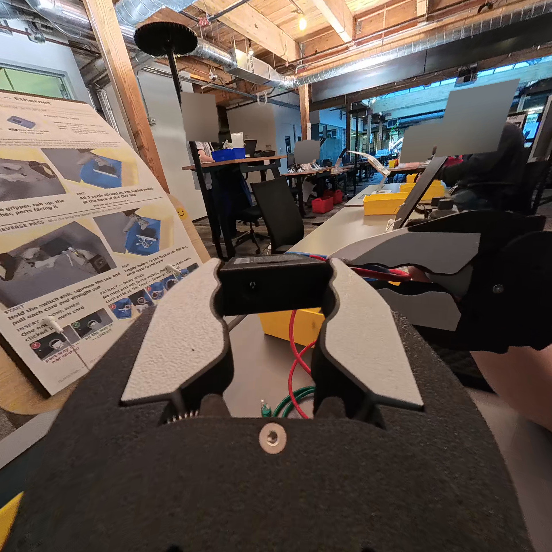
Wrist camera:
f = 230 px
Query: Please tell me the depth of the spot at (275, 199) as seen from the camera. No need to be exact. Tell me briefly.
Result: 1.6 metres.
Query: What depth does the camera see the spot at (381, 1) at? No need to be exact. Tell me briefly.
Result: Roughly 3.9 metres.
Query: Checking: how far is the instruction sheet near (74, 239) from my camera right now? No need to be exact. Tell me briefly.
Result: The depth is 0.3 metres.
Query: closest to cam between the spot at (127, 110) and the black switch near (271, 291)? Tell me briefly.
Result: The black switch near (271, 291) is the nearer one.
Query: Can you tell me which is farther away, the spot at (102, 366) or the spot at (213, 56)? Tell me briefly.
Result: I think the spot at (213, 56).
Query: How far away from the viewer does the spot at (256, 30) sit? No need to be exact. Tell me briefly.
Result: Estimated at 4.0 metres.
